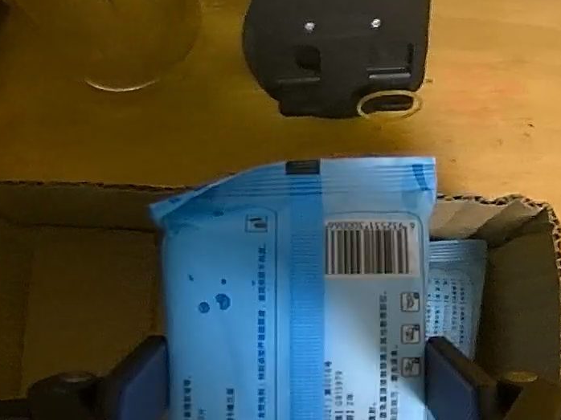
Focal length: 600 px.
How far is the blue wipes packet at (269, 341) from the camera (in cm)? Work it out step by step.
Actual span ≈ 5.9 cm
Edges: (168, 340), (424, 345)
Apparent span = √((424 − 168)² + (345 − 340)²) = 256 px
Depth = focal length × actual span / apparent span = 600 × 5.9 / 256 = 13.8 cm
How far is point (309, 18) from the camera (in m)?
0.22
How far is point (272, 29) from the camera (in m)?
0.22
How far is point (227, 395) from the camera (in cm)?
13.2
